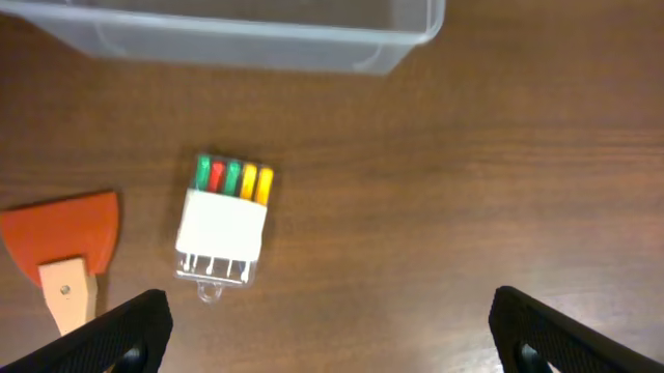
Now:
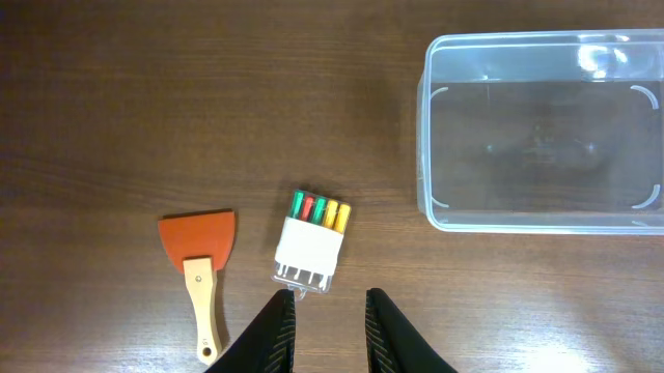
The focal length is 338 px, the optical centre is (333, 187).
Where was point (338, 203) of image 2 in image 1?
[257, 167]
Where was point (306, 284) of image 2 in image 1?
[224, 277]
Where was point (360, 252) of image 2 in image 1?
[291, 229]
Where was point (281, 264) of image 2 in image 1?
[188, 255]
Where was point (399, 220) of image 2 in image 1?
[337, 184]
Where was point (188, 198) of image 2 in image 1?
[46, 180]
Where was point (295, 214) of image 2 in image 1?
[199, 185]
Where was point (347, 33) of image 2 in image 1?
out of view
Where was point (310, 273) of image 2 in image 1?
[228, 261]
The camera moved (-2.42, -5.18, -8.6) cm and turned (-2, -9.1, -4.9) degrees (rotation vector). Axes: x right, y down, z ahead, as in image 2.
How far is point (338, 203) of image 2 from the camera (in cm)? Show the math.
In image 1: (257, 167)
Lens distortion: small
Without the rotation = (257, 167) rotated by (2, 9.1, 4.9) degrees = (314, 152)
Shift in y = 152 - 203 = -51 px
Pixels from centre = 152 - 187 = -35 px
Depth = (focal length * move down - pixels from centre * move ahead) / shift = (338 * (-5.18) - (-35) * (-8.6)) / (-51) = (-1750.84 - 301) / (-51) = -2051.84 / (-51) = 40.2 cm
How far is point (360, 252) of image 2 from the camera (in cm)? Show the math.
In image 1: (291, 229)
Lens distortion: small
Without the rotation = (291, 229) rotated by (2, 9.1, 4.9) degrees = (342, 215)
Shift in y = 215 - 252 = -37 px
Pixels from centre = 215 - 187 = 28 px
Depth = (focal length * move down - pixels from centre * move ahead) / shift = (338 * (-5.18) - 28 * (-8.6)) / (-37) = (-1750.84 - (-240.8)) / (-37) = -1510.04 / (-37) = 40.8 cm
